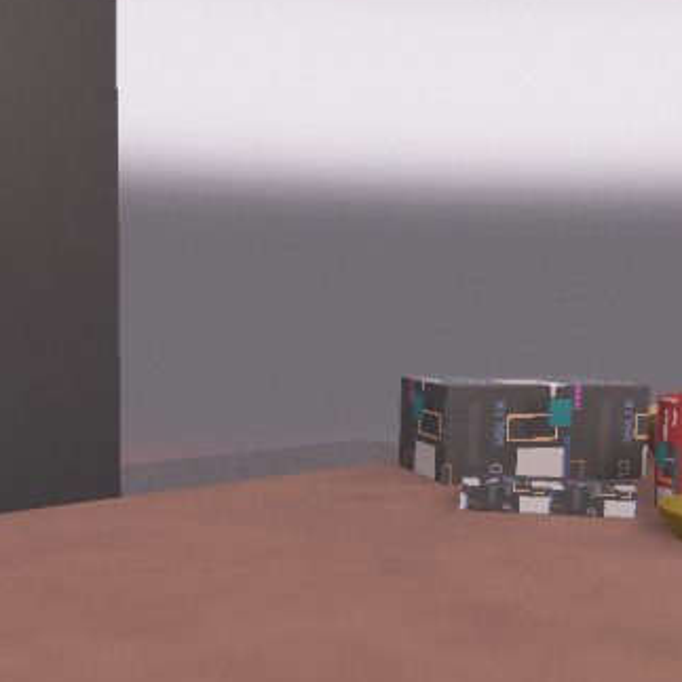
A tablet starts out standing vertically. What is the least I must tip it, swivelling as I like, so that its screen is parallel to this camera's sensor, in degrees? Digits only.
2
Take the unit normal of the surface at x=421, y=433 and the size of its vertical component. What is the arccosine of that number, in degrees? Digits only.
90
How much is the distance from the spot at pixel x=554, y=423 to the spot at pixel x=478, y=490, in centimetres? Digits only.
14.2
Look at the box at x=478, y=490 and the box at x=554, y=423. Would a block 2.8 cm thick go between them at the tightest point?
Yes.
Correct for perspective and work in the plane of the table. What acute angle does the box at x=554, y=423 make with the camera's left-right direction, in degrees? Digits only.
18
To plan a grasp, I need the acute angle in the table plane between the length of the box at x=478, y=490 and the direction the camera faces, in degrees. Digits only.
80
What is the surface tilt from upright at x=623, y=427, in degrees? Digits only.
0
